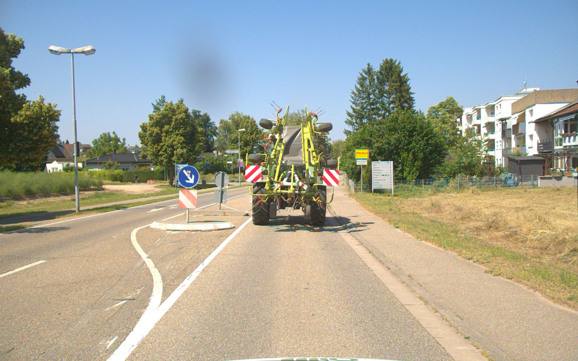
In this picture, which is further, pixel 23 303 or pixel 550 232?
pixel 550 232

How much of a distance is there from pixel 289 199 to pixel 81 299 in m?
8.83

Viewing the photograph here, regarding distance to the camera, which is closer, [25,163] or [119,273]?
[119,273]

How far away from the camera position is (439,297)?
6188 millimetres

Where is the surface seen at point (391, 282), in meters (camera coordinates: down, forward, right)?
(1.49, 7.23, 1.46)

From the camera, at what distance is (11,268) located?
8006 mm

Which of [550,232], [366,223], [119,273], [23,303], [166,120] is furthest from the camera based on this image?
[166,120]

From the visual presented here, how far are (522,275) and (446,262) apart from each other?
5.23ft

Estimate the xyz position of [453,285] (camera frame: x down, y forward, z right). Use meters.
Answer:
(1.44, 6.79, 2.23)

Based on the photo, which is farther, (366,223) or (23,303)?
(366,223)

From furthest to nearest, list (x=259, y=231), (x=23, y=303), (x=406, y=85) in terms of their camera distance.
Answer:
(x=406, y=85) > (x=259, y=231) > (x=23, y=303)

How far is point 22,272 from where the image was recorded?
304 inches

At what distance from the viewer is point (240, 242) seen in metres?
11.5

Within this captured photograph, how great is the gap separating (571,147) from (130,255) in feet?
137

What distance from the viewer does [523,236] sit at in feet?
38.4

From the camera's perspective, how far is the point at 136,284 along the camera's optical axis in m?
6.94

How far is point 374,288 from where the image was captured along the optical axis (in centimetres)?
689

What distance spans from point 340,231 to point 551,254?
5.66m

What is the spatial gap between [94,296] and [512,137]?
66.4 metres

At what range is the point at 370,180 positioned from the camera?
118 ft

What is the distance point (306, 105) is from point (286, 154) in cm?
168

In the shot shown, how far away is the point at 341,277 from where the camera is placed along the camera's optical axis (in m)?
7.56

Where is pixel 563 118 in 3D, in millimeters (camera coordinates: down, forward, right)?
(-4886, 42599, 23619)
